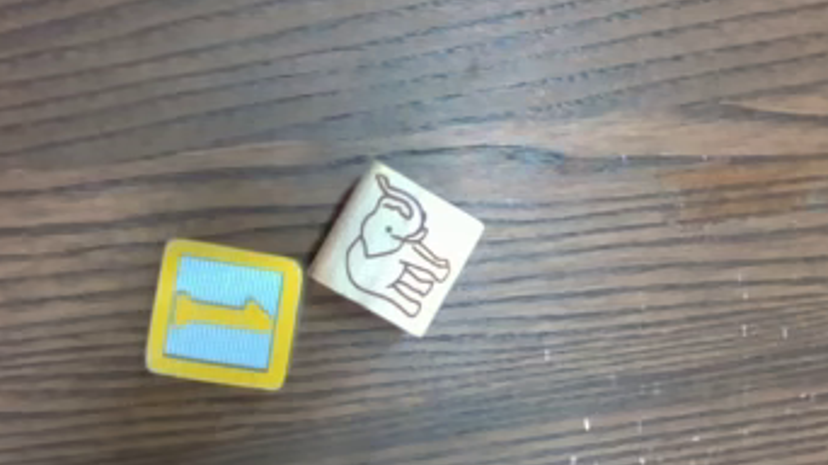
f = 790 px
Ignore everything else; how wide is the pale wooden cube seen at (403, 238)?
The pale wooden cube seen at (403, 238): about 29 millimeters.
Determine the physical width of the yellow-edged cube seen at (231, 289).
I'd say 30 millimeters.
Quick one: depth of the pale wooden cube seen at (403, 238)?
It's 178 millimeters away.
